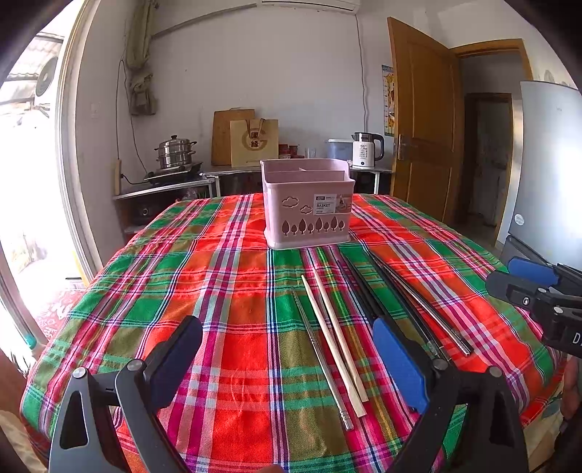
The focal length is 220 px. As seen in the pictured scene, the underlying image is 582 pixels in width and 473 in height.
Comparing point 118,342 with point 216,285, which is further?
point 216,285

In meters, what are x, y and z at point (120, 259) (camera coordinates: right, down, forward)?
(-0.313, 0.009, 0.333)

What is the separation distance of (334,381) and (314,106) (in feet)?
5.91

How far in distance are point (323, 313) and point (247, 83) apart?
1.77m

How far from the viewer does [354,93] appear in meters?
1.41

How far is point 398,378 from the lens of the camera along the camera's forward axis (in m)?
0.08

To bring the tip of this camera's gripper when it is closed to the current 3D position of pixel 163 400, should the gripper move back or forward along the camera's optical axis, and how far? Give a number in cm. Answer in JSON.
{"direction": "back", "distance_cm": 7.1}

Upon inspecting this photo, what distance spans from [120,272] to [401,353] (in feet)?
1.30

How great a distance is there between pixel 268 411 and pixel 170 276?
0.768 feet

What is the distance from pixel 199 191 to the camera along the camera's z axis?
50.33 inches

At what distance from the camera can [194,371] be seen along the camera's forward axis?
164 mm

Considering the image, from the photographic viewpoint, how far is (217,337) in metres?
0.20

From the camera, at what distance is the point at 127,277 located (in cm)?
28.9

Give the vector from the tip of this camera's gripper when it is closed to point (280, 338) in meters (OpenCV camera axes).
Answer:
(-0.007, 0.047, 0.075)

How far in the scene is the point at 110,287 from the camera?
0.26 meters

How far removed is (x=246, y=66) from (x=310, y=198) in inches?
65.58

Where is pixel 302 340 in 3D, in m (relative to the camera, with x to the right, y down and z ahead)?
(0.013, 0.082, 0.204)

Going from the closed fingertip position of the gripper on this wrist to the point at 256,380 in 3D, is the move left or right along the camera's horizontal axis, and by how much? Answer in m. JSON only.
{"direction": "left", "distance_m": 0.026}

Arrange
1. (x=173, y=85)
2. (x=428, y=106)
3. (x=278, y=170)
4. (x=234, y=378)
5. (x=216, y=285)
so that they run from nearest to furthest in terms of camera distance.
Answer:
(x=234, y=378)
(x=216, y=285)
(x=278, y=170)
(x=428, y=106)
(x=173, y=85)

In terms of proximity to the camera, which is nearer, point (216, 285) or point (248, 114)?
point (216, 285)

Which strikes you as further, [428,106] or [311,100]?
[311,100]

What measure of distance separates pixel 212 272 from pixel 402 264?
284 millimetres

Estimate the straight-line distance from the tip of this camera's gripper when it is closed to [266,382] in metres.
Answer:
0.08

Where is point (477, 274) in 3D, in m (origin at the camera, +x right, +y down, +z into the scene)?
(0.326, 0.034, 0.282)

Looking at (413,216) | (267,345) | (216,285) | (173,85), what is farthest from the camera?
(173,85)

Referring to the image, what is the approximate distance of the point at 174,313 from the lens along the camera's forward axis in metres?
0.23

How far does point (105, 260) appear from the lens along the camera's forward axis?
1062 mm
